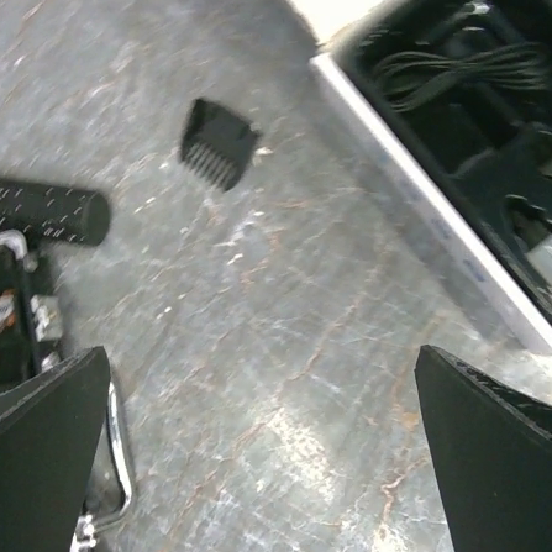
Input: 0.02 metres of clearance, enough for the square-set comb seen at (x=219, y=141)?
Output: No
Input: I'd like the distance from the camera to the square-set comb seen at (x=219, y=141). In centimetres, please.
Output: 35.5 centimetres
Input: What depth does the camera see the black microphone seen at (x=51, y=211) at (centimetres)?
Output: 34.7 centimetres
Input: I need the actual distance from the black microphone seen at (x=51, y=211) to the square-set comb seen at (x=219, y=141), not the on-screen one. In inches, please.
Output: 4.7 inches
